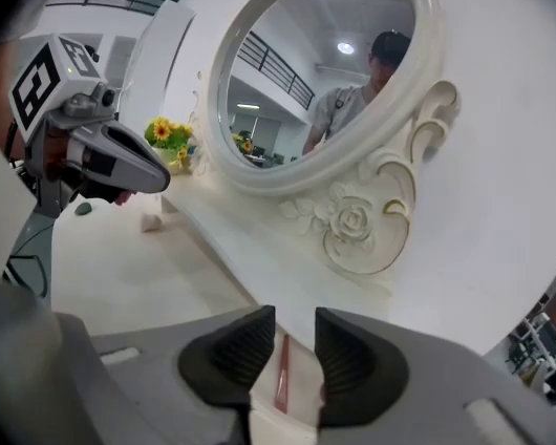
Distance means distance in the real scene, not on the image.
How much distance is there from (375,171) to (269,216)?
20.4cm

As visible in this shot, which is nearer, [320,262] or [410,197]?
[410,197]

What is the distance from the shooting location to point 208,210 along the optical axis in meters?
0.323

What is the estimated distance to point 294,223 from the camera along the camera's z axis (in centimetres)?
28.1

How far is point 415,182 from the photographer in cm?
15.3

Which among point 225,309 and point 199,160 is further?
point 199,160

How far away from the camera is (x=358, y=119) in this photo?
173 millimetres

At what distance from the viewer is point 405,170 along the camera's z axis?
0.157m

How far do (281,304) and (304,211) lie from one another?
0.153 meters

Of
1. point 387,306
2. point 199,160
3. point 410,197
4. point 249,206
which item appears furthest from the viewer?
point 199,160

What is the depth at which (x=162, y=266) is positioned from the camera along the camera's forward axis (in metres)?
0.268

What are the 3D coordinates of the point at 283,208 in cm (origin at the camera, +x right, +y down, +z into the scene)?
(1.0, -2.6, 28.8)

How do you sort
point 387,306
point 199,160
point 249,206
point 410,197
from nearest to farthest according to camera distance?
point 410,197, point 387,306, point 249,206, point 199,160

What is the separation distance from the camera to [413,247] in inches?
6.66

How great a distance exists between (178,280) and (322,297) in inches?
9.74

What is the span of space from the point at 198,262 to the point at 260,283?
18.0 centimetres

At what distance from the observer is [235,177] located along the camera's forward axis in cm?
33.2

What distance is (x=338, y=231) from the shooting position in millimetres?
215

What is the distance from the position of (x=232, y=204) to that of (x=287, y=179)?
17.3cm

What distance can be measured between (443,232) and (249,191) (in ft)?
1.088

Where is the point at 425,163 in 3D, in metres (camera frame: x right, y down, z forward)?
(0.180, -0.077, 0.142)

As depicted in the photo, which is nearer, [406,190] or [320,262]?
[406,190]

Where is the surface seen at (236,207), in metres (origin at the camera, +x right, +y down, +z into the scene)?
(-0.096, -0.035, 0.365)
